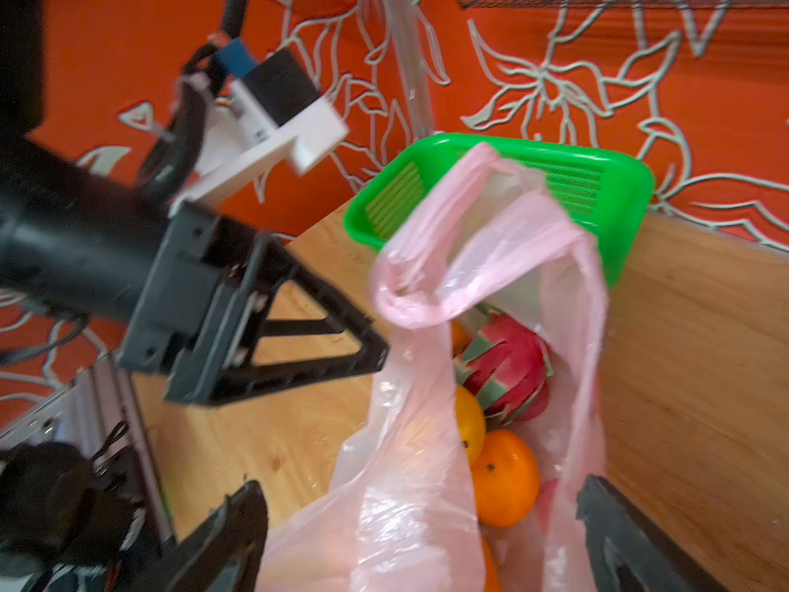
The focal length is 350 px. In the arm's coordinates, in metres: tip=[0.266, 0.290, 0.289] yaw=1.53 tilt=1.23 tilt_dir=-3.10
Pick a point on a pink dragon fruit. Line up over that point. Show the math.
Pink dragon fruit: pixel (503, 369)
Spot straight below the gripper: (490, 588)
Offset right in the picture ≈ 0.037 m
Offset up in the picture ≈ 0.150 m
Picture right, in the arm's axes = (cos(yaw), sin(yaw)) = (cos(1.53), sin(1.53)) = (0.041, 0.999)
Picture up, in the arm's axes = (-sin(yaw), cos(yaw)) = (-0.999, 0.041)
Move = offset right × picture right + offset up × picture up = 0.037 × (0.041, 0.999) + 0.150 × (-0.999, 0.041) = (-0.148, 0.043) m
Target = tip + move = (0.266, 0.290) + (-0.148, 0.043) = (0.118, 0.333) m
Distance to move = √((-0.148)² + 0.043²) = 0.154 m
Lined up already (within 0.02 m)? 0.154 ≥ 0.02, so no
